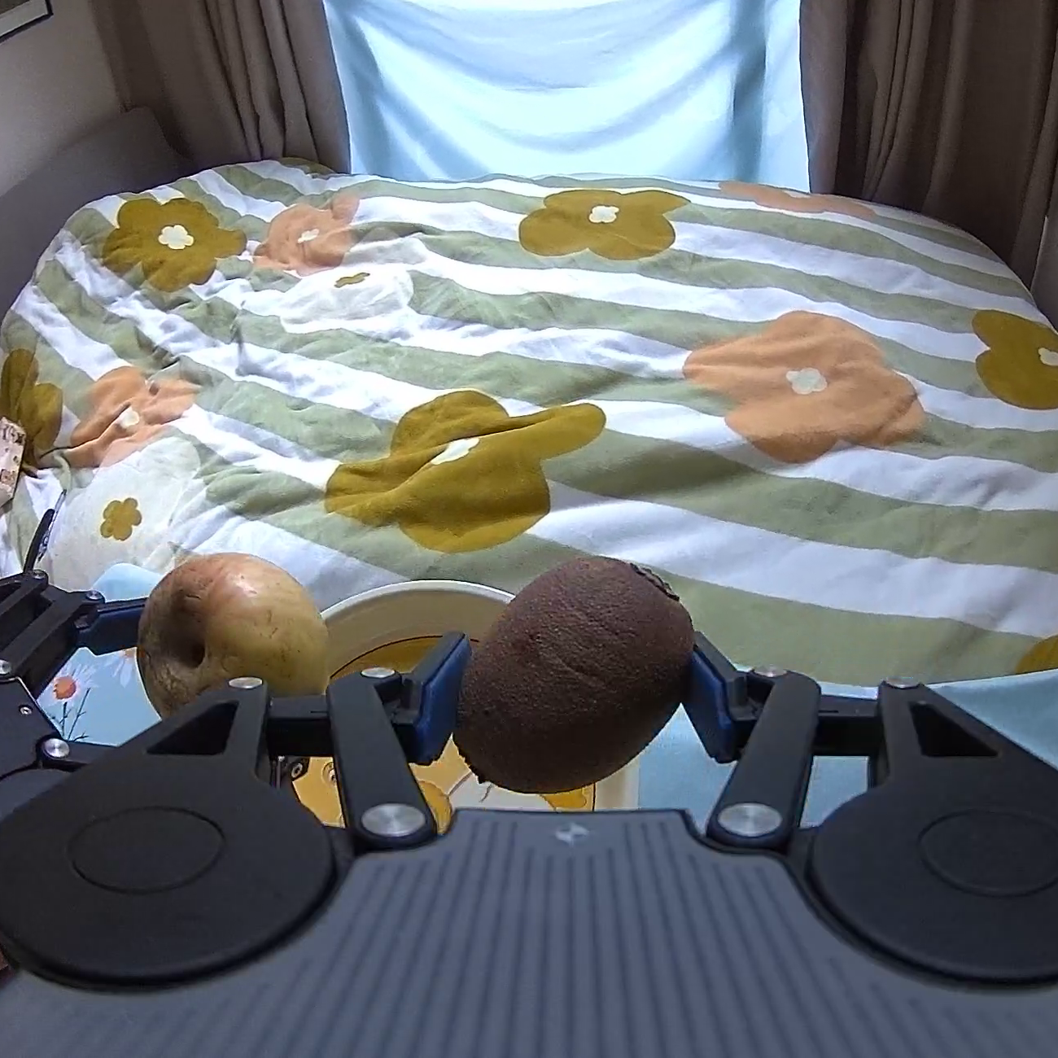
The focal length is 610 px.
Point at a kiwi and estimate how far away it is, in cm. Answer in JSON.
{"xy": [577, 674], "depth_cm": 11.3}
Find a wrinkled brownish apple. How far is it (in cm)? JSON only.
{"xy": [220, 618], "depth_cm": 16.2}
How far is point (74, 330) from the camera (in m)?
0.812
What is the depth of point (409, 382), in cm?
75.0
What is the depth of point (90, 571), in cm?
59.0
